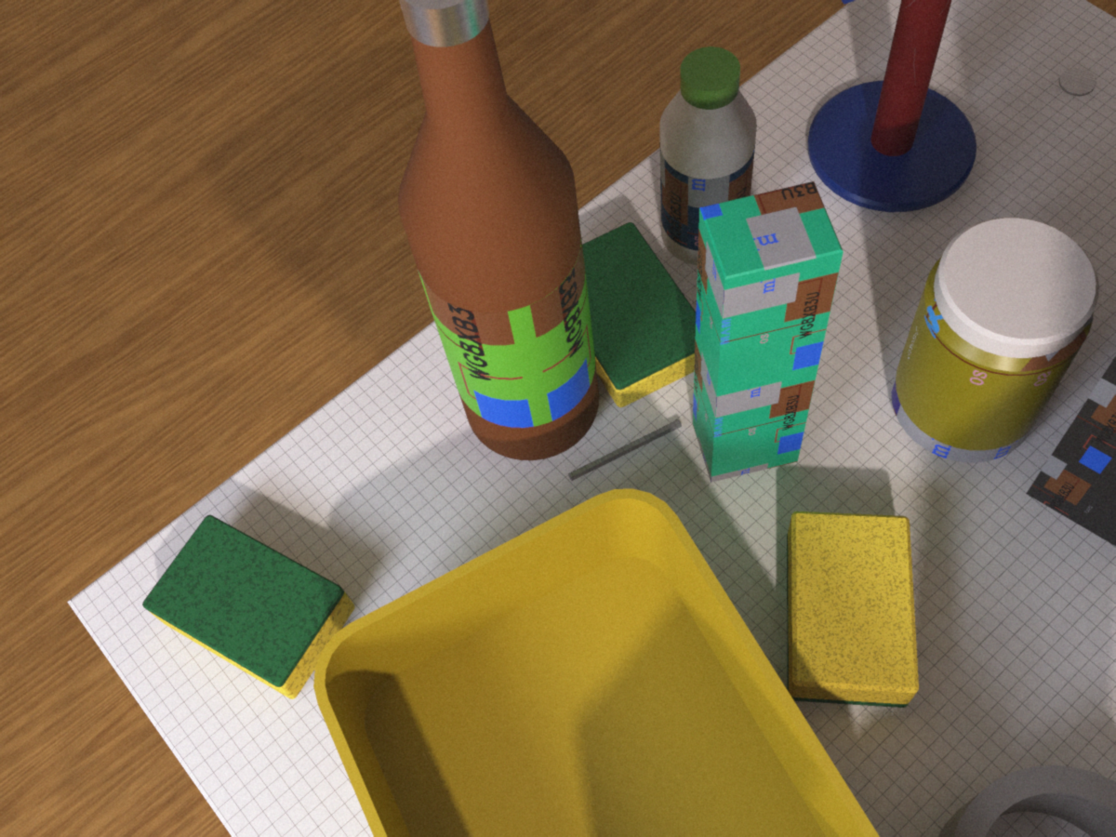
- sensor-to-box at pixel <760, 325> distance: 50.0 cm
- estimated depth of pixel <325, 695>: 51.6 cm
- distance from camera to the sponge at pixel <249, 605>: 59.1 cm
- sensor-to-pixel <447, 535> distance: 63.2 cm
